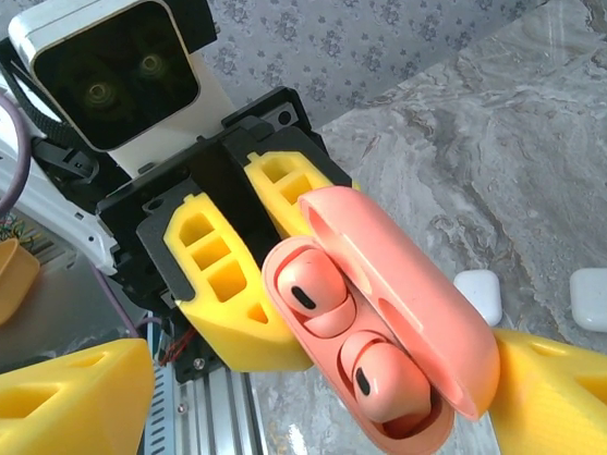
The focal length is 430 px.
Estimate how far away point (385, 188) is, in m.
0.588
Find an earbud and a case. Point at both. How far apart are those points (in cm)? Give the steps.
Earbud: pixel (391, 389), depth: about 8.4 cm
Case: pixel (407, 302), depth: about 8.2 cm
Difference across the image: about 1.8 cm
Depth difference = 8.4 - 8.2 = 0.2 cm
Straight-line distance = sqrt(difference across the image^2 + depth difference^2) = sqrt(1.8^2 + 0.2^2) = 1.8 cm
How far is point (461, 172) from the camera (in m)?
0.552
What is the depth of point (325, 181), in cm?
14.0
